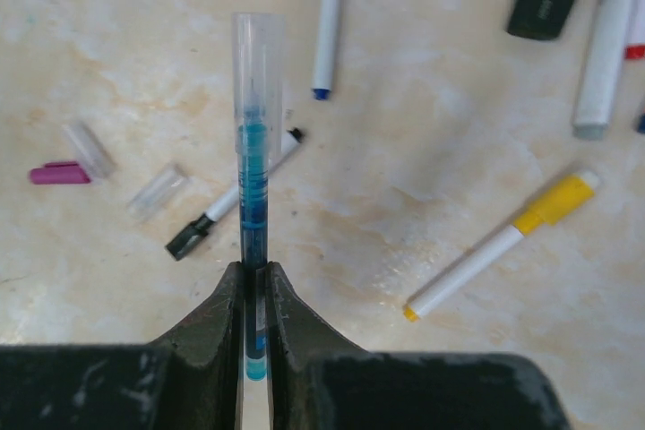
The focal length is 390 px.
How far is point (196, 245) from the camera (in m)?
0.234
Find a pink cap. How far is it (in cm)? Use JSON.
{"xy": [60, 174], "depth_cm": 24.3}
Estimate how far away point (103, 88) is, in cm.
24.1
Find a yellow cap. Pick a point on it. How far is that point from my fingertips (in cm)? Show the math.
Where the fingertips would meet: pixel (257, 271), depth ≈ 14.9 cm
Yellow cap: pixel (572, 192), depth ≈ 18.3 cm
Ahead = object depth - fingertip depth = 18.3 - 14.9 = 3.4 cm
Right of the fingertips ≈ 14.9 cm
Down from the fingertips ≈ -3.3 cm
Total distance = √(ahead² + right² + down²) = √(3.4² + 14.9² + (-3.3)²) = 15.6 cm
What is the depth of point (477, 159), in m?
0.201
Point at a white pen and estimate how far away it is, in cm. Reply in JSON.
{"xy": [327, 44], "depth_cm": 20.2}
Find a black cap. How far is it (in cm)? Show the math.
Position in the image: (193, 235)
Edges: (171, 254), (209, 220)
Span in the image = √((209 - 171)² + (254 - 220)²) = 51 px
Real span ≈ 3.1 cm
Depth = focal length × real span / span in the image = 390 × 3.1 / 51 = 23.7 cm
